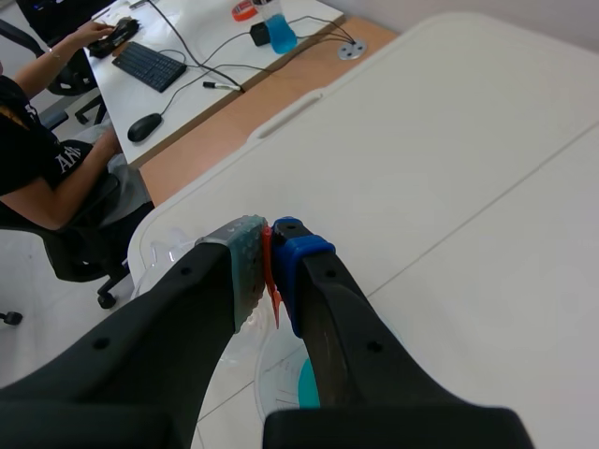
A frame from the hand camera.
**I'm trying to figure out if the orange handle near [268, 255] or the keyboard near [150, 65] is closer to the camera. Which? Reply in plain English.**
Pretty sure it's the orange handle.

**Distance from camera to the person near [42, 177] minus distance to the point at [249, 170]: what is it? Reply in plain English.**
Roughly 483 millimeters farther from the camera.

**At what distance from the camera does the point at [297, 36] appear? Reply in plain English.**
Around 972 millimeters.

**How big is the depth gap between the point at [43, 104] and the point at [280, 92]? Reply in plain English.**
About 1870 millimeters.

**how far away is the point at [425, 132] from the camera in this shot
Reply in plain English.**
Looks like 395 millimeters.

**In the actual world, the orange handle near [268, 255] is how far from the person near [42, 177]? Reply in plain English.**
The distance is about 1058 millimeters.

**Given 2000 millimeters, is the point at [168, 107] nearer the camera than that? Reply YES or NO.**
YES

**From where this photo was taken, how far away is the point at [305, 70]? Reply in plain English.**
About 900 millimeters from the camera.

